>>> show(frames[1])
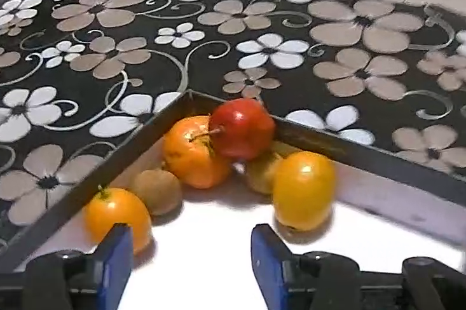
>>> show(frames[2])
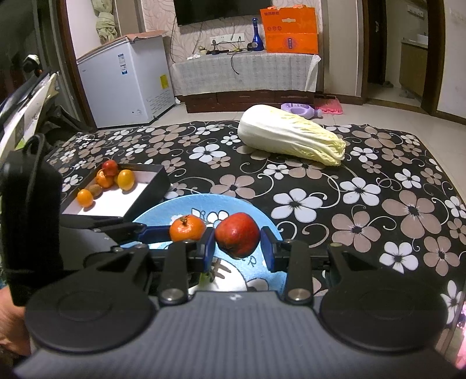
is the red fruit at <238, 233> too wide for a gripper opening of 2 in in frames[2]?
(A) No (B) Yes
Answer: (A)
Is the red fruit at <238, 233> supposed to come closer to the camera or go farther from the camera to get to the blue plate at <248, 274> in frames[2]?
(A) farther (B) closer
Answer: (A)
